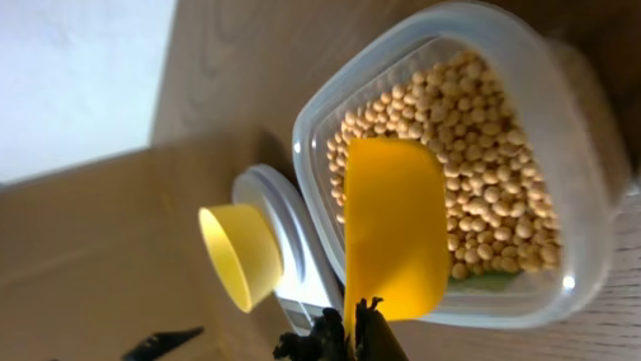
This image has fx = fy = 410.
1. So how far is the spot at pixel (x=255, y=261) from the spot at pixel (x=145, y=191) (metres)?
The distance is about 0.878 m.
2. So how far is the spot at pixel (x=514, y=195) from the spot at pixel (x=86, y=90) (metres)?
The distance is about 0.766 m.
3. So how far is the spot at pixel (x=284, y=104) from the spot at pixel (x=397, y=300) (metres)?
The distance is about 0.306 m.
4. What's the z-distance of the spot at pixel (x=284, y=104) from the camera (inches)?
About 15.6 in from the camera.
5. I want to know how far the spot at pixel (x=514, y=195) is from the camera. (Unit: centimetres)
Close to 15.5 cm.
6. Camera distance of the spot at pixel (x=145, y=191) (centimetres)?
117.1 cm.
